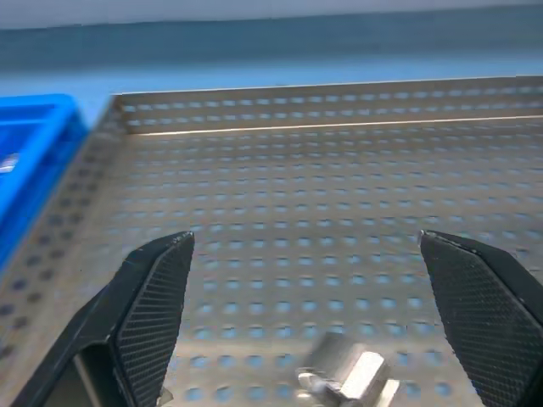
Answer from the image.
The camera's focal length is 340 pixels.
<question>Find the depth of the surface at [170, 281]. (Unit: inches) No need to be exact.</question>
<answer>around 3in</answer>
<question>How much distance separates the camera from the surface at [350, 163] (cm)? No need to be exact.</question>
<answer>around 31cm</answer>
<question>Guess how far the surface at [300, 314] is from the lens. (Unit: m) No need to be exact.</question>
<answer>around 0.22m</answer>
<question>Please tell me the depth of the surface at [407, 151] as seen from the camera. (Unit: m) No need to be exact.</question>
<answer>around 0.32m</answer>
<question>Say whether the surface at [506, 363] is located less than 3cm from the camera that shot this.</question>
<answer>no</answer>
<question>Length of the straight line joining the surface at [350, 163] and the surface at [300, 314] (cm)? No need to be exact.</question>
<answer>around 16cm</answer>
